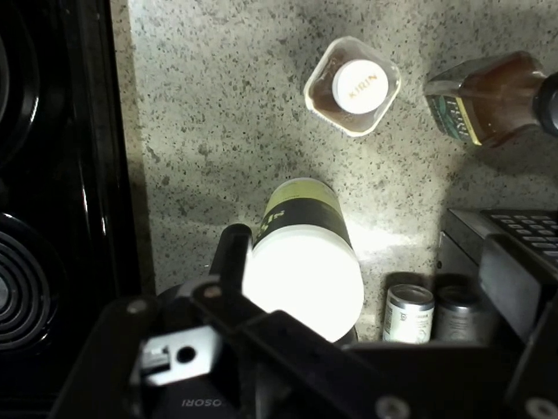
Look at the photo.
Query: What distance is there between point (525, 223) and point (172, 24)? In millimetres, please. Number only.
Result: 398
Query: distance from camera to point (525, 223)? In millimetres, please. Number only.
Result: 382
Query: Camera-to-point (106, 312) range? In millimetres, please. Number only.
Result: 108
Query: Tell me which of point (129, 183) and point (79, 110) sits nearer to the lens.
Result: point (79, 110)
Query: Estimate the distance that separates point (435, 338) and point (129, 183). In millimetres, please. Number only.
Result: 395
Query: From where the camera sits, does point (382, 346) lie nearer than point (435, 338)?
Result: Yes
